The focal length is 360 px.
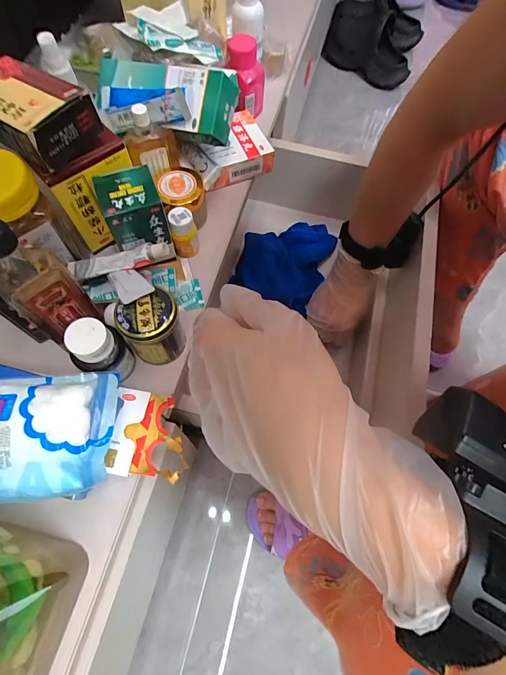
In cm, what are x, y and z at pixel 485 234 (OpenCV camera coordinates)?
(31.1, -13.8, 47.5)

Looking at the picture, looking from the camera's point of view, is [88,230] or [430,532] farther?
[88,230]

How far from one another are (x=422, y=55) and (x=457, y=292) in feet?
3.455

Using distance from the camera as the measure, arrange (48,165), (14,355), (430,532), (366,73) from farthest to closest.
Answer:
(366,73), (14,355), (48,165), (430,532)

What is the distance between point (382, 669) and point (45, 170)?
0.399 m

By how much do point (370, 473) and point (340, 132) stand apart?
1.090 meters

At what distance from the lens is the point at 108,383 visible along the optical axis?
11.38 inches

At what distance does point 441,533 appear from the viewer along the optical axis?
11.9 cm

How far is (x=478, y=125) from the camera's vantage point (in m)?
0.280

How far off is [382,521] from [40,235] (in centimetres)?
33.5

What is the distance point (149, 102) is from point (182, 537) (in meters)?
0.612

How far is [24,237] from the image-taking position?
0.992ft

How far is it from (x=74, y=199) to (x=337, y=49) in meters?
1.067

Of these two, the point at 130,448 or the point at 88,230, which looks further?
the point at 88,230

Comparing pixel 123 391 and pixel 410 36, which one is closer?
pixel 123 391

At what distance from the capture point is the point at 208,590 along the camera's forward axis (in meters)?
0.568

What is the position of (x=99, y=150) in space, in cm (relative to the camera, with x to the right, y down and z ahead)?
(-13.5, -16.4, 31.3)

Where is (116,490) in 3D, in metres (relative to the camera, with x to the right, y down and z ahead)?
(-0.115, 0.129, 0.300)

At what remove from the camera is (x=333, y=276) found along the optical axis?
1.660 feet

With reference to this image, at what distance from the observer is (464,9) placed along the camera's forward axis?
1.252 meters

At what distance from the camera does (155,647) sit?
52.8cm

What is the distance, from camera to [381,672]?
0.174 m

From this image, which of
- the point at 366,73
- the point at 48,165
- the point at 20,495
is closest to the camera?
the point at 20,495
